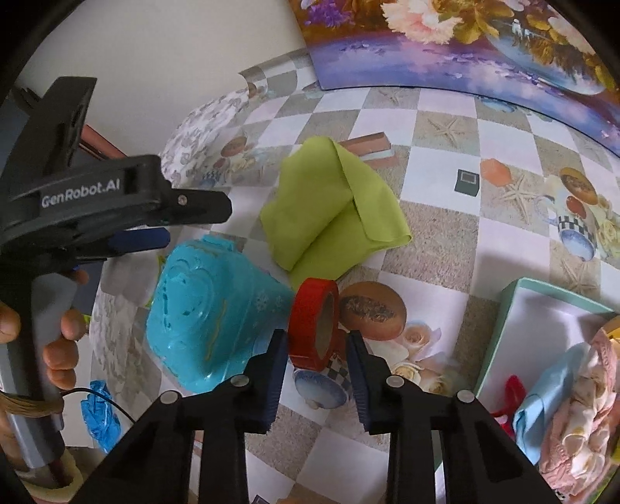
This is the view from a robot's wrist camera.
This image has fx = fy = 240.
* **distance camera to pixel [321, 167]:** 20.7 cm
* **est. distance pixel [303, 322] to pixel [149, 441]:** 9.0 cm
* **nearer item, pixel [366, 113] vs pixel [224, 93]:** pixel [366, 113]
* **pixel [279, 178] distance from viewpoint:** 22.6 cm
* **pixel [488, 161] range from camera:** 14.8 cm
